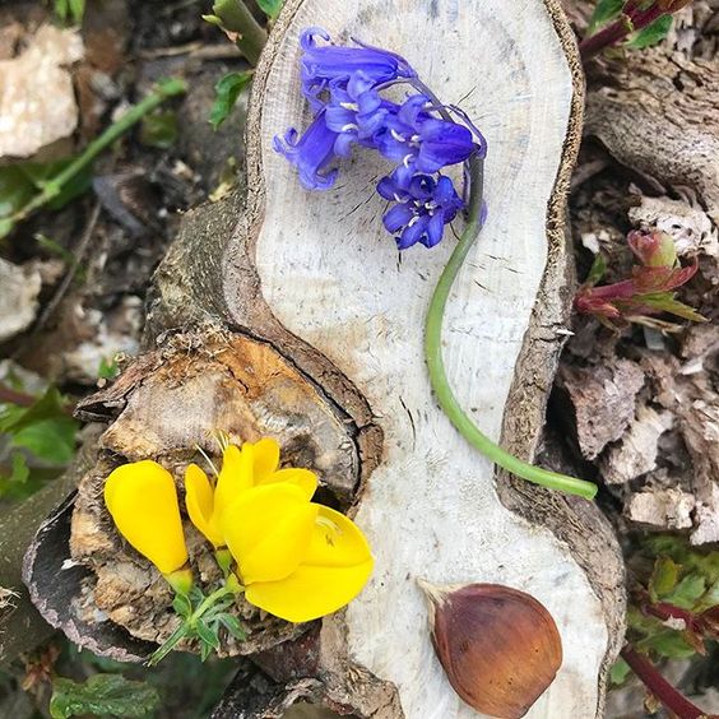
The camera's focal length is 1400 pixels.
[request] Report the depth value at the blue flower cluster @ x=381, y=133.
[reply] 21.8 cm
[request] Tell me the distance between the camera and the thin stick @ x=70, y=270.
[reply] 31.0 cm
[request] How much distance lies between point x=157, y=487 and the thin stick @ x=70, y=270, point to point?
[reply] 10.9 cm
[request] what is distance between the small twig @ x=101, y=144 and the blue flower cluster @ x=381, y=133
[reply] 10.5 cm
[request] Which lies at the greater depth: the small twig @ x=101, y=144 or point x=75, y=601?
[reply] The small twig @ x=101, y=144
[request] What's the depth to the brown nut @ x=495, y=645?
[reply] 22.4 cm
